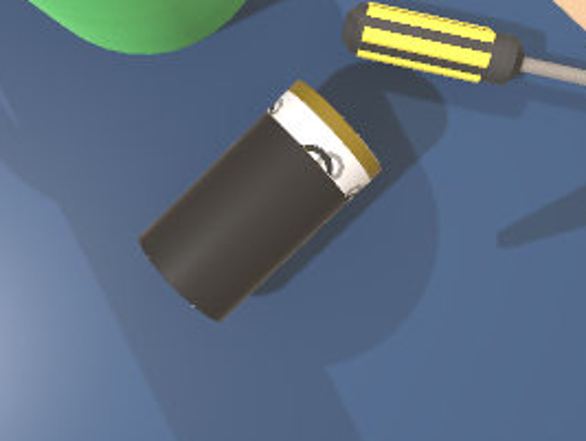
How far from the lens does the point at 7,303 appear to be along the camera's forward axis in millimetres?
214

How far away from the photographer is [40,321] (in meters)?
0.214

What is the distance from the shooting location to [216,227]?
0.596ft

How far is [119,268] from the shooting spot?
21.4 centimetres

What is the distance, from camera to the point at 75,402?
0.216 m

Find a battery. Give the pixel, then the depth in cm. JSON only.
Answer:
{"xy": [260, 202], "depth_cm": 18.1}

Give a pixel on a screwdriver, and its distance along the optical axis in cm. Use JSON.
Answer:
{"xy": [483, 55], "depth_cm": 20.0}
